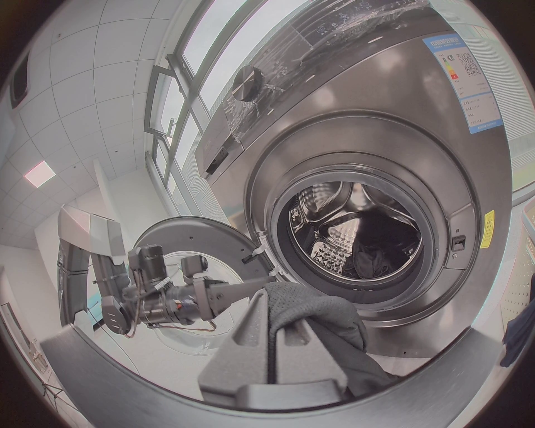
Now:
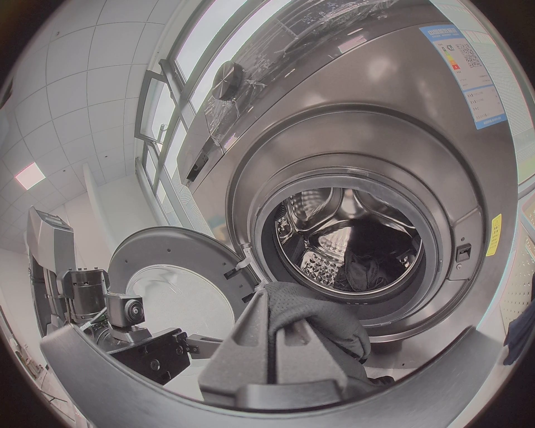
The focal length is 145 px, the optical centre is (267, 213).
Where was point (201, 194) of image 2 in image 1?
[219, 186]
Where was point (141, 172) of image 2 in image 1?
[151, 165]
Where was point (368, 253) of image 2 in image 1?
[375, 244]
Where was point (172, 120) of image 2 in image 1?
[182, 114]
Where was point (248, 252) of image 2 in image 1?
[264, 239]
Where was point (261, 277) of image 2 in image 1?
[275, 263]
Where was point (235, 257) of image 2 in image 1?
[252, 244]
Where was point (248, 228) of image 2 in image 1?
[265, 217]
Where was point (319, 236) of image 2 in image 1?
[328, 227]
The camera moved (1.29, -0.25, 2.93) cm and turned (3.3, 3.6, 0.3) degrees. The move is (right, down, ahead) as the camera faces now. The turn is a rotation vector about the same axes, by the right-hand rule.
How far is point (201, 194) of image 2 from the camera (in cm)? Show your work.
Match in image 1: (219, 186)
Lens distortion: small
Without the rotation = (219, 186) rotated by (-3.3, -3.6, -0.3) degrees = (209, 194)
Parallax in x = 209 - 201 = 8 px, too small to triangulate
Estimated depth: about 33.6 cm
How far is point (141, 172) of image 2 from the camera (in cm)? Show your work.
Match in image 1: (151, 165)
Lens distortion: too large to triangulate
Estimated depth: about 271.2 cm
